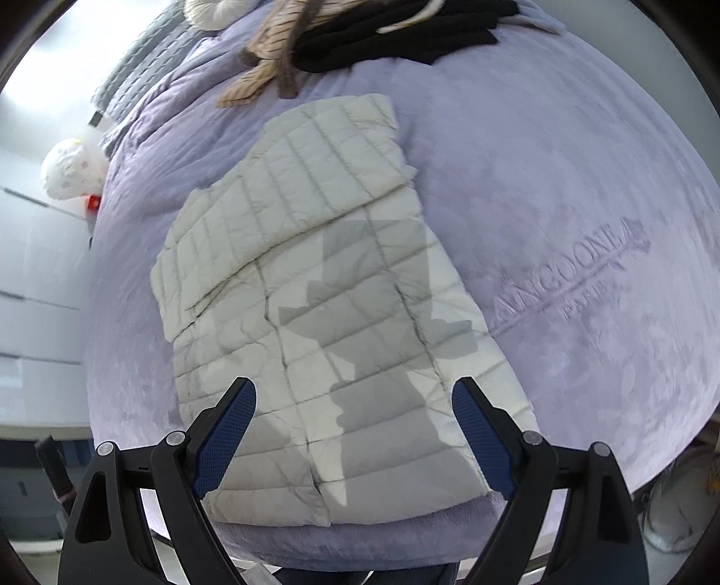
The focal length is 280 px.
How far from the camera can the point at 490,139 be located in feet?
0.751

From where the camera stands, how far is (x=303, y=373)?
24.7 centimetres

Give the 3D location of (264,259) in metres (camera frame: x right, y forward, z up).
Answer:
(-0.100, 0.293, 0.052)

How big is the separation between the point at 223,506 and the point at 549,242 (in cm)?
44.9

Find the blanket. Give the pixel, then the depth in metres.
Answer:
(562, 180), 0.198 metres

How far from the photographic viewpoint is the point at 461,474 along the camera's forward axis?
163mm

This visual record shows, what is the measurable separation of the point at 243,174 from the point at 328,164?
152 mm

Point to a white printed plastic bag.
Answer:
(72,169)

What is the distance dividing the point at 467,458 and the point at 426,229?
196mm

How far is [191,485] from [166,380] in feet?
1.395

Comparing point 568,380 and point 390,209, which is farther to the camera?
point 390,209

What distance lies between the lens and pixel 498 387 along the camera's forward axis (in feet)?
0.618

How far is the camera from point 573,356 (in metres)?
0.170

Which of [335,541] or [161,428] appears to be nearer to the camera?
[335,541]

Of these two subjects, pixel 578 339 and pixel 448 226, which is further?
pixel 448 226

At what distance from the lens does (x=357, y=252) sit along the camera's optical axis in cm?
24.8

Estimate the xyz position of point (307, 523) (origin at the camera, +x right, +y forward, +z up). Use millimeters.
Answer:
(-46, 205, -212)

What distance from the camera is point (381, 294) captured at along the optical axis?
23.3 cm

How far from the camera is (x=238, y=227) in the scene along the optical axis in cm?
32.6
